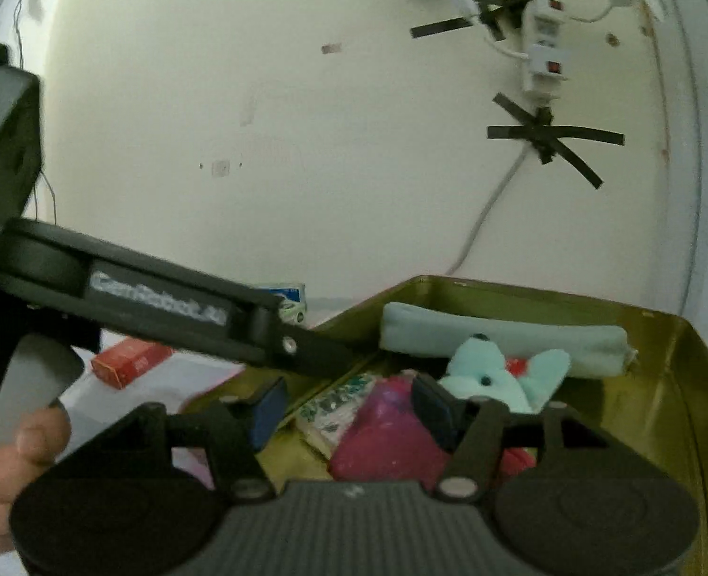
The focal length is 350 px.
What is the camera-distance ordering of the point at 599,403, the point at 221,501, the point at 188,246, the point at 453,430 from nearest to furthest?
1. the point at 221,501
2. the point at 453,430
3. the point at 599,403
4. the point at 188,246

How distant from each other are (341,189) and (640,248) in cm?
49.1

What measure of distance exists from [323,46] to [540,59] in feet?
0.991

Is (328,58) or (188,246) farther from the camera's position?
(188,246)

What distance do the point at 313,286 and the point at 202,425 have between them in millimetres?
470

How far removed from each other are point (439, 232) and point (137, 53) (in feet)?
2.093

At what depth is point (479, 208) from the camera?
0.469m

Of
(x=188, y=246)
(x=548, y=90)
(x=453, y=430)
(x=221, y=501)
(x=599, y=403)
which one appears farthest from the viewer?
(x=188, y=246)

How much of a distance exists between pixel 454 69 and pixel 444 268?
29.5 cm

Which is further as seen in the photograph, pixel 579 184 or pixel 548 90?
pixel 579 184

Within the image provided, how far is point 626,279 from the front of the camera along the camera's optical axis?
448 millimetres

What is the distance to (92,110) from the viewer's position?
0.496m

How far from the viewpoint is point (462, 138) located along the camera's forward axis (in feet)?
1.452

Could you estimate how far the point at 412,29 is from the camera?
15.71 inches

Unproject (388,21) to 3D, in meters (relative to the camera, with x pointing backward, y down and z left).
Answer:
(-0.400, -0.386, -0.049)

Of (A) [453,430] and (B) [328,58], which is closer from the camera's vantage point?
(A) [453,430]

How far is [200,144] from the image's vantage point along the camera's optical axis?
50.1 cm

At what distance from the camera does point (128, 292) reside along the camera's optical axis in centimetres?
9.1

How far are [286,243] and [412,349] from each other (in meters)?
0.314

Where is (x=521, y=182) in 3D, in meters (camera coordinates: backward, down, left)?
(-0.445, -0.152, -0.238)

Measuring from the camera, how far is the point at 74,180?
553mm

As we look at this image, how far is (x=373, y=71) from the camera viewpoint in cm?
43.1

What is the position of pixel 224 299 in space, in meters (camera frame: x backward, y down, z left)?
(-0.109, 0.003, 0.042)
